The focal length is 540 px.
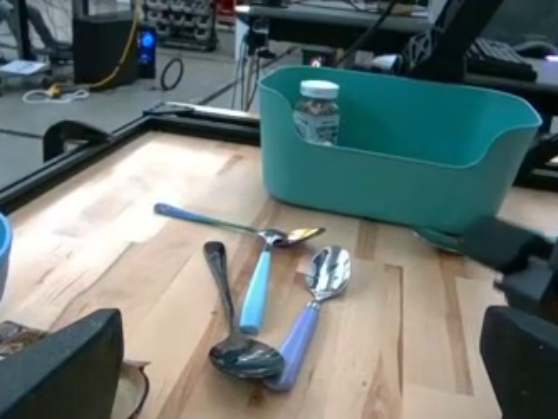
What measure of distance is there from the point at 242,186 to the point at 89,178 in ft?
0.555

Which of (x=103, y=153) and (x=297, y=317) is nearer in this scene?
(x=297, y=317)

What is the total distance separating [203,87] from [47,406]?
446.2 cm

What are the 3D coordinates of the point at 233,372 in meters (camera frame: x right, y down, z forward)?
(-0.026, 0.092, 0.302)

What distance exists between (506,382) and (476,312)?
1.118ft

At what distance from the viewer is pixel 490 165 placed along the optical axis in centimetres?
47.4

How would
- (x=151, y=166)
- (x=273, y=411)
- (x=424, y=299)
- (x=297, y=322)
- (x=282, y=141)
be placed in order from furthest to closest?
(x=151, y=166), (x=282, y=141), (x=424, y=299), (x=297, y=322), (x=273, y=411)

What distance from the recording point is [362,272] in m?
0.459

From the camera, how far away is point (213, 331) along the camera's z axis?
361 millimetres

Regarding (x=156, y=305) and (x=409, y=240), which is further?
(x=409, y=240)

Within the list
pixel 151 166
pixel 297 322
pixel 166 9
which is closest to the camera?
pixel 297 322

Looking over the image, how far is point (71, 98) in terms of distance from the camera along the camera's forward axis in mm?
4244

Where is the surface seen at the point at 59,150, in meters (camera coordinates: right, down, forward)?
(-0.270, -0.073, 0.659)

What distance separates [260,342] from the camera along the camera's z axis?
356mm

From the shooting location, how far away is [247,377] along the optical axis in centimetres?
30.2

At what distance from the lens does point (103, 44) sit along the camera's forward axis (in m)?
4.282

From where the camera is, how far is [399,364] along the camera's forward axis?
349 mm

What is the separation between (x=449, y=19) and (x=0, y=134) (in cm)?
340.4

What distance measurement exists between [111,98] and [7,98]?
78.3 cm

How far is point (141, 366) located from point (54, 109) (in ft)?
13.294

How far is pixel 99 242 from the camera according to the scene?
0.460 m

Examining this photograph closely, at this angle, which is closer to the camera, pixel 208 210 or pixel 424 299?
pixel 424 299

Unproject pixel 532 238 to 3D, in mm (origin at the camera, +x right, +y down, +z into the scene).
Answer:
(132, 16, 290)
